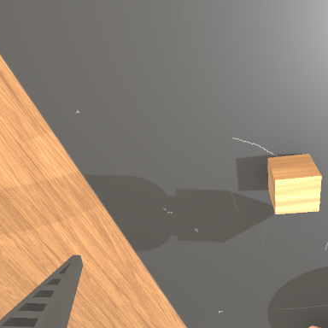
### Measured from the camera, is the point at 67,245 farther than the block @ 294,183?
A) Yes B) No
A

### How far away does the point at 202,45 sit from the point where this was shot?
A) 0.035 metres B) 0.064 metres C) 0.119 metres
C

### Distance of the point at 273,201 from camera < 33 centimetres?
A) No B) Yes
B

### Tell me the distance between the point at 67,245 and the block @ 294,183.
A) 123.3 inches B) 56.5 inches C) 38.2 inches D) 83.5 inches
B

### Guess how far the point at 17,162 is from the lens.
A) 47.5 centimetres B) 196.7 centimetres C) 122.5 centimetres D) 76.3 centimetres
C

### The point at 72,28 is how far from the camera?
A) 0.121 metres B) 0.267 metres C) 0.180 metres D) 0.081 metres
A

